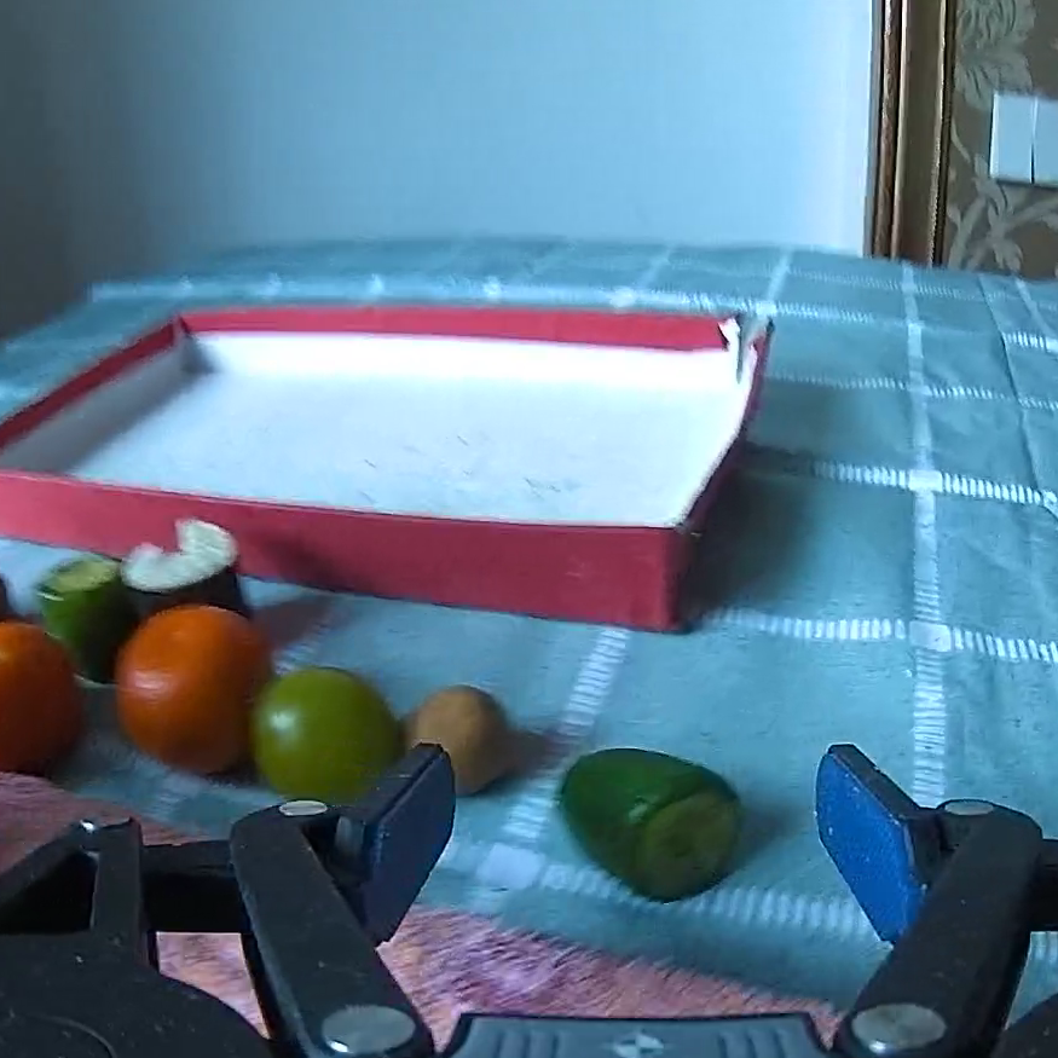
How long is the green fruit at [654, 819] in actual size (cm)?
approximately 4.0 cm
between the red tray at [486, 458] and the green fruit at [654, 819] which is further from camera
the red tray
The red tray at [486, 458] from the green fruit at [654, 819], distance (cm)?
approximately 21.9 cm
